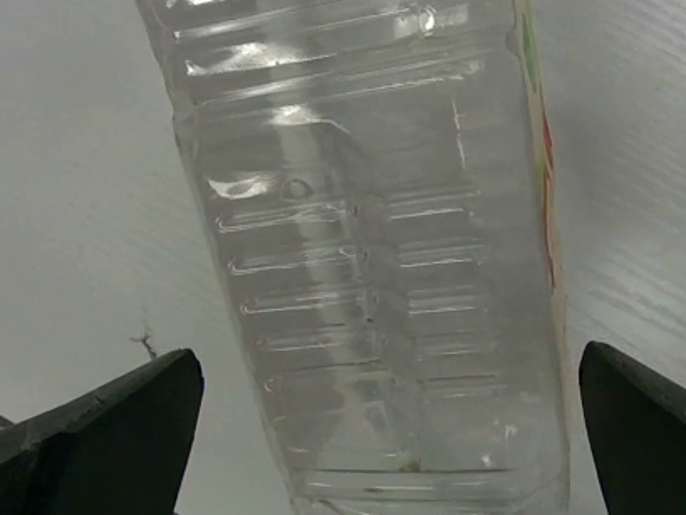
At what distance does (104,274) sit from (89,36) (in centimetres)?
8.6

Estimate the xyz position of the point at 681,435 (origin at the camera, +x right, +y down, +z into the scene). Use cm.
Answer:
(4.8, 2.5, 8.8)

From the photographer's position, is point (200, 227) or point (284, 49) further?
point (200, 227)

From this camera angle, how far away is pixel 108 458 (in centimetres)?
10.9

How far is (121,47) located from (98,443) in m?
0.159

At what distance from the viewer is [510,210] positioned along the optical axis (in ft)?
0.645

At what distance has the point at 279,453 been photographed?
259 millimetres

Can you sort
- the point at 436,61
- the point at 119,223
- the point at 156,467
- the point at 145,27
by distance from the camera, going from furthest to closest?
the point at 119,223
the point at 145,27
the point at 436,61
the point at 156,467

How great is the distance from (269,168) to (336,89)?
3.3 cm

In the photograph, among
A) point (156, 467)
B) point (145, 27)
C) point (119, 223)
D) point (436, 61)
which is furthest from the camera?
point (119, 223)

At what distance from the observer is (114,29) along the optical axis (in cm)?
22.5

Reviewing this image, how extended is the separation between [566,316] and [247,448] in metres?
0.138

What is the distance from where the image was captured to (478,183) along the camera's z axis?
0.641 ft

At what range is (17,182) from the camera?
257mm

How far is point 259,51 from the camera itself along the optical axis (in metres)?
0.205

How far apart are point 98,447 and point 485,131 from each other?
134 millimetres

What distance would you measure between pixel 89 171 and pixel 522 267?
0.156 metres

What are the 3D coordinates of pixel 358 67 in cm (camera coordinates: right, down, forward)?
(0.5, -5.6, 19.6)

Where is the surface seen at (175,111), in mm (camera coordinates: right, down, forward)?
(-55, -48, 228)

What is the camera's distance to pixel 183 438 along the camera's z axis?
143 mm

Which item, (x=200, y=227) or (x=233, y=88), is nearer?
(x=233, y=88)

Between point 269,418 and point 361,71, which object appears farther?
point 269,418

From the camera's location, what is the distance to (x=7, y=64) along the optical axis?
242 millimetres
